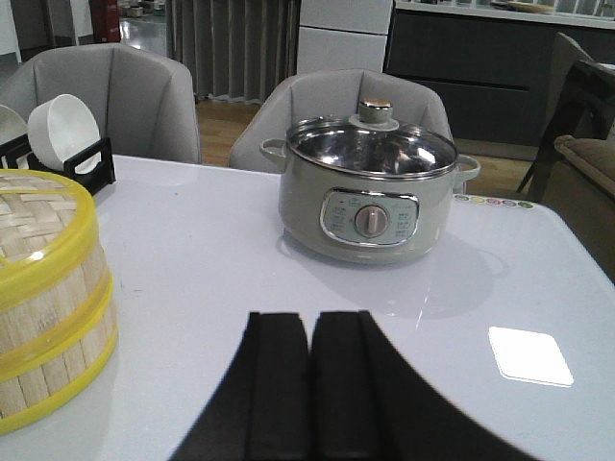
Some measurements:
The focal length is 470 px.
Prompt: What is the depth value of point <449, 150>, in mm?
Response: 653 mm.

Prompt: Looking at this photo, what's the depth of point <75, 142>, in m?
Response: 0.743 m.

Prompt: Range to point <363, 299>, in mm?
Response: 579 mm.

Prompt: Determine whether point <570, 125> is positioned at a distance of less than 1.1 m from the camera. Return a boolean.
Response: False

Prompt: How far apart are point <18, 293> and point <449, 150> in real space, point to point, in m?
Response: 0.530 m.

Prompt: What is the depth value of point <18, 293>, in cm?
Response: 34.7 cm.

